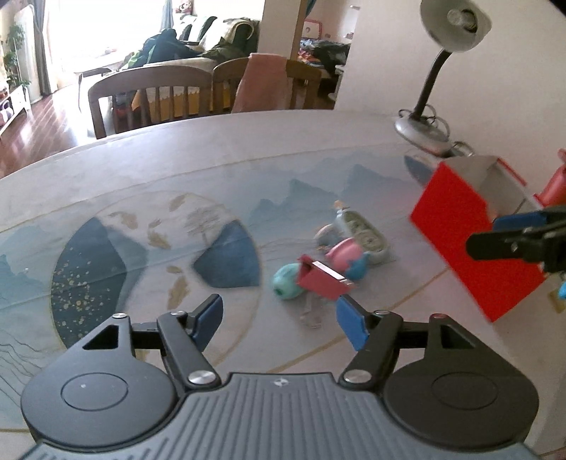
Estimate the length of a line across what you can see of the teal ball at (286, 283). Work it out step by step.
True size ~ 3.3 cm
Opposite edges: (283, 265), (290, 299)
Size in pixels = sqrt((290 - 283)**2 + (299 - 265)**2) = 35 px
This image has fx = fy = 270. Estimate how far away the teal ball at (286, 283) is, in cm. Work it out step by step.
Depth = focal length * true size / size in pixels = 270 * 3.3 / 35 = 25.5 cm
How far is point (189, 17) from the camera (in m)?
2.594
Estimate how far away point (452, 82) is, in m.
0.621
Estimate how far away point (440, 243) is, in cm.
32.1
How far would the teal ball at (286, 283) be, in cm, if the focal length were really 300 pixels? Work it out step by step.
Depth = focal length * true size / size in pixels = 300 * 3.3 / 35 = 28.3 cm
